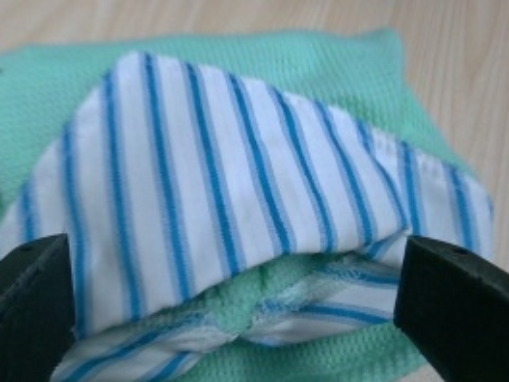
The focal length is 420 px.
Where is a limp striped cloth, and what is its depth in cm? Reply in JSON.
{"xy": [209, 178], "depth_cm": 11.3}
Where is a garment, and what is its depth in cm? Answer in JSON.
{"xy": [344, 367], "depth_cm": 12.8}
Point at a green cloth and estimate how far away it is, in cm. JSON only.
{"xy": [26, 85], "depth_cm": 14.1}
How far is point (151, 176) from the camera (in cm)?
11.2
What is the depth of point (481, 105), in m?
0.17
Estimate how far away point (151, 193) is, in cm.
11.0
